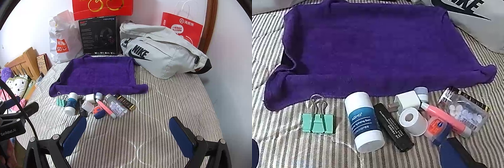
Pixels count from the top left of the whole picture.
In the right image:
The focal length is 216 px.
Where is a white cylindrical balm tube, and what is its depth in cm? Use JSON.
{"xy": [364, 122], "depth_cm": 26.0}
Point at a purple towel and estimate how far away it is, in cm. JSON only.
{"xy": [371, 48], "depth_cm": 39.6}
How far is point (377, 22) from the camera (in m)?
0.451
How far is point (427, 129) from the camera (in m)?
0.273
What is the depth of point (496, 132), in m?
0.282
